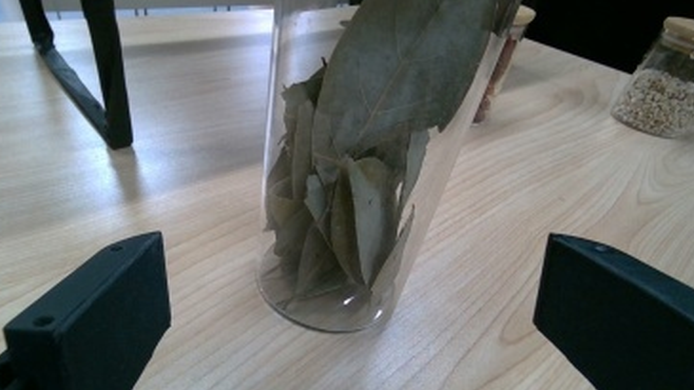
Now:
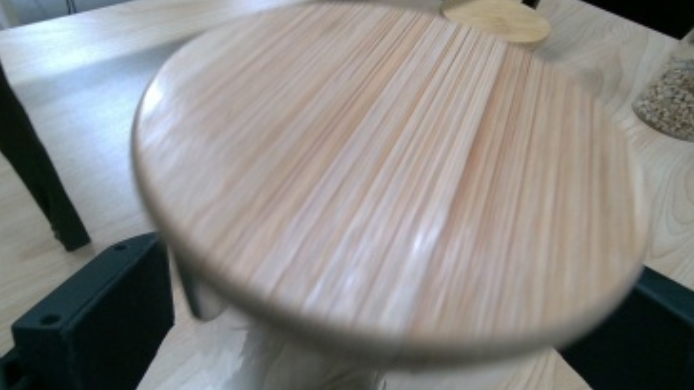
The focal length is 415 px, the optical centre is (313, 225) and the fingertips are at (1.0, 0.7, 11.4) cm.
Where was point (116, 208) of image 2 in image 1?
[158, 127]
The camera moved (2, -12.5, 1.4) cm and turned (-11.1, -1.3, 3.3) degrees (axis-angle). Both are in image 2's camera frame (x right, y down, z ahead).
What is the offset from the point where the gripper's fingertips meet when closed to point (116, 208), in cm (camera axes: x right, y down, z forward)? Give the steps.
In image 1: (158, 127)
Lens distortion: small
With the camera's turn undone = (158, 127) rotated by (11.1, 1.3, -3.3) degrees = (151, 48)
Parallax in y = 48 − 208 = -160 px
Pixels from centre = 48 − 225 = -177 px
Depth = (focal length × move down − pixels from centre × move ahead) / parallax = (415 × (-12.5) − (-177) × 1.4) / (-160) = (-5187.5 − (-247.8)) / (-160) = -4939.7 / (-160) = 30.9 cm
Right of the camera = (x − centre x) × depth / focal length = (116 − 313) × 30.9 / 415 = -14.7 cm
Down from the camera = (y − centre y) × depth / focal length = (208 − 225) × 30.9 / 415 = -1.3 cm
From the fingertips = (right, down, depth) − fingertips = (-14.7, -1.3, 30.9) − (1.0, 0.7, 11.4) = (-15.7, -2.0, 19.5) cm
Between the fingers? no
